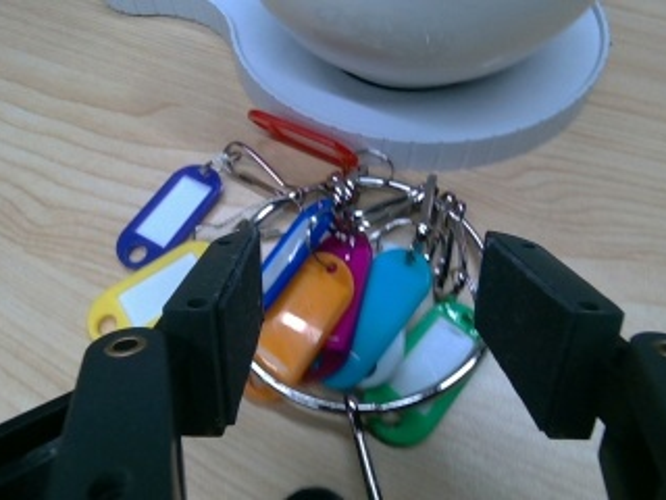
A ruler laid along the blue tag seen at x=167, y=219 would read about 4.7 centimeters.
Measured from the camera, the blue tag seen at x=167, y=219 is 16.2 centimeters away.
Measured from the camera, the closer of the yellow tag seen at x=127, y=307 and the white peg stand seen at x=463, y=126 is the yellow tag.
